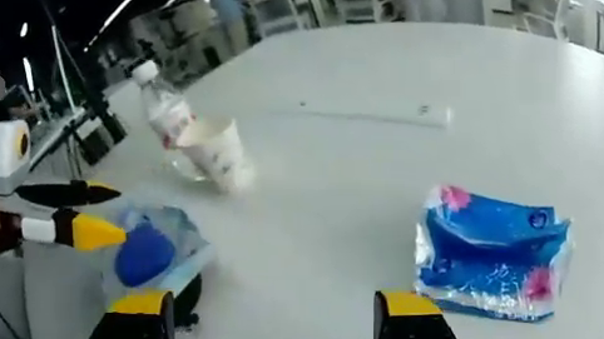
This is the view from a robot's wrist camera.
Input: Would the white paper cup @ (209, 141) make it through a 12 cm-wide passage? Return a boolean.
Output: true
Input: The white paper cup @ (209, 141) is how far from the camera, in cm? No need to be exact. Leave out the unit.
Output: 27
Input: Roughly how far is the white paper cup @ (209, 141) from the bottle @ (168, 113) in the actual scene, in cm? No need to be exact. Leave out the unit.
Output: 8
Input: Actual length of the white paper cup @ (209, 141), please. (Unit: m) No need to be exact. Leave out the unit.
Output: 0.10
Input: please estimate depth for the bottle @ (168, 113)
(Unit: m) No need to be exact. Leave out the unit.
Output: 0.30
